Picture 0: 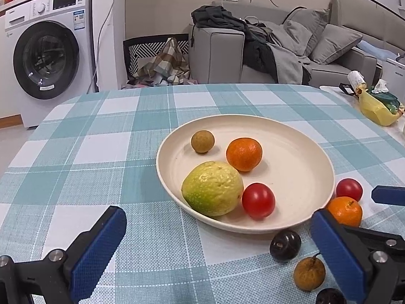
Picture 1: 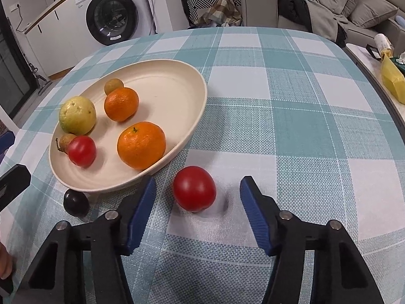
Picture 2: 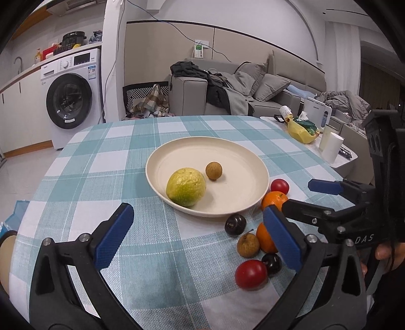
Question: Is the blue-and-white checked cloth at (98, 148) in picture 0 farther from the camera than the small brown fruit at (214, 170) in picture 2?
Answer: yes

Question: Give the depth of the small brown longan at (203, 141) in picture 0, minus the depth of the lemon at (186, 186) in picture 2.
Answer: 8.7 centimeters

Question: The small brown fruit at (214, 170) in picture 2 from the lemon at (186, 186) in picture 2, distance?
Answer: 7.5 centimeters

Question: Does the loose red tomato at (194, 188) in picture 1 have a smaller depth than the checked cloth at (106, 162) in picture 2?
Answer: yes

